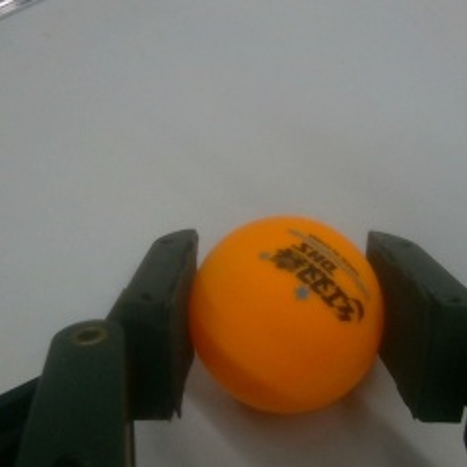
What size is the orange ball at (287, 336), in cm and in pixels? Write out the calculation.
Real size ≈ 3.5 cm
Endpoints: (287, 216), (287, 413)
Size in pixels = 413 - 216 = 197 px
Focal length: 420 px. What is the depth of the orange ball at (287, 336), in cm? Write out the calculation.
Depth = focal length · real size / size in pixels = 420 · 3.5 / 197 = 7.5 cm
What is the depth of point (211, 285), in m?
0.076
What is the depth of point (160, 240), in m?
0.092
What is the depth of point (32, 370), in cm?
10.9
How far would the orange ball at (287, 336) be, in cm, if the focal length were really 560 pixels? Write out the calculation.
Depth = focal length · real size / size in pixels = 560 · 3.5 / 197 = 9.9 cm
